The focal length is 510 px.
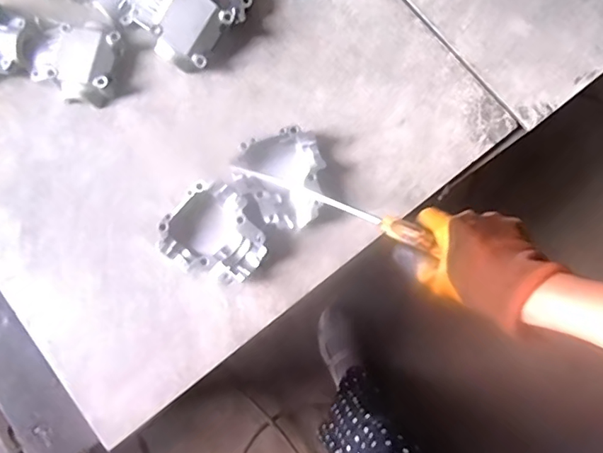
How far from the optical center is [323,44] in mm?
860

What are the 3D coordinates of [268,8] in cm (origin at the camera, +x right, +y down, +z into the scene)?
(-5.6, -37.1, 86.5)

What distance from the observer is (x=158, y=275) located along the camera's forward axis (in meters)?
0.77

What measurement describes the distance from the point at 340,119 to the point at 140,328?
45.0cm

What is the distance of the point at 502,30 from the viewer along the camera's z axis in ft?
2.82

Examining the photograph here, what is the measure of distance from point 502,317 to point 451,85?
532 millimetres

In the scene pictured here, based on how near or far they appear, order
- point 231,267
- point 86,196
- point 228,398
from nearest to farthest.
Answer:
1. point 231,267
2. point 86,196
3. point 228,398

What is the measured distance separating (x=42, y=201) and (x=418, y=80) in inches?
24.98

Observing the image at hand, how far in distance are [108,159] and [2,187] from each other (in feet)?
0.55

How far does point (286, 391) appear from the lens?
1.14m

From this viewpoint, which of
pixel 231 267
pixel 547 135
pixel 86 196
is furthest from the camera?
pixel 547 135

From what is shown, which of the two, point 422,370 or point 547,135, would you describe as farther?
point 547,135

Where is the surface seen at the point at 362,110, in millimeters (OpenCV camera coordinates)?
(100, -190, 831)

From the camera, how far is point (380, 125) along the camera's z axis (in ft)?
2.71

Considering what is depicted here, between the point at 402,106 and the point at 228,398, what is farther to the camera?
the point at 228,398

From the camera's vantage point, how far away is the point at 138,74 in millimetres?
833

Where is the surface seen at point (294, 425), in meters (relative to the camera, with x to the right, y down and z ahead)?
(-0.015, 0.438, 1.125)

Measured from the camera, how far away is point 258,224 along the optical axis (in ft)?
2.46

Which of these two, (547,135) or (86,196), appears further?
(547,135)

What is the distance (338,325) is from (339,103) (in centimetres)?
55.7

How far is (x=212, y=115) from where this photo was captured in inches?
32.08

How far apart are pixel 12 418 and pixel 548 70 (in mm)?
993

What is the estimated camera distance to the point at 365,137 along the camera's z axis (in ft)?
2.68
